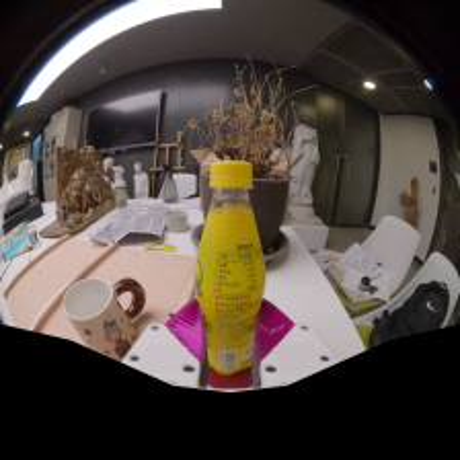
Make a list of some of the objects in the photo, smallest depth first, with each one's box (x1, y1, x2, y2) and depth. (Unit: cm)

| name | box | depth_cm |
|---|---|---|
| mug with brown handle | [64, 279, 146, 361] | 18.7 |
| dark gray plant pot | [201, 175, 290, 251] | 38.0 |
| white chair | [172, 172, 197, 199] | 173.5 |
| white statue | [288, 123, 322, 226] | 190.1 |
| black television | [84, 90, 162, 152] | 201.2 |
| white statue | [133, 162, 148, 199] | 216.6 |

